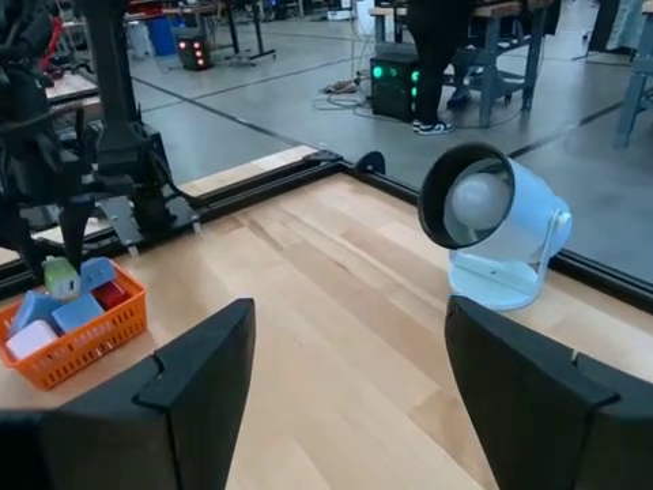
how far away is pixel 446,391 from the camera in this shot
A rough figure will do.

42 cm.

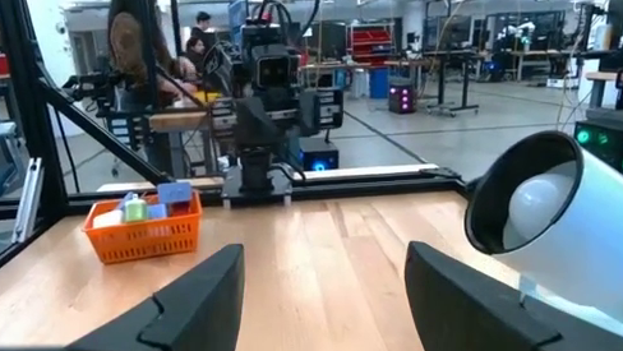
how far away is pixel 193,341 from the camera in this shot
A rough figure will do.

7 cm.

